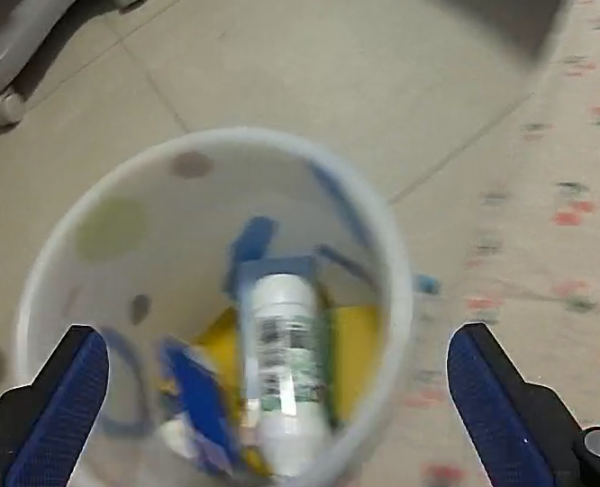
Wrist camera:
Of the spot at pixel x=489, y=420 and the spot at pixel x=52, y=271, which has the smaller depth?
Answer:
The spot at pixel x=489, y=420
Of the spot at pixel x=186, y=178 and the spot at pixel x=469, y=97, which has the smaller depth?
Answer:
The spot at pixel x=186, y=178
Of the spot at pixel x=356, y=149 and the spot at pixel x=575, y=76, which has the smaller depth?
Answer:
The spot at pixel x=575, y=76
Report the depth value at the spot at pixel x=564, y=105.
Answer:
Approx. 213mm
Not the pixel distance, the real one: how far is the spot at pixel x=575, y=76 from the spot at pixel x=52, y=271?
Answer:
Approx. 265mm
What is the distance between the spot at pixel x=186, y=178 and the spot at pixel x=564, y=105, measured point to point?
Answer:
Approx. 188mm
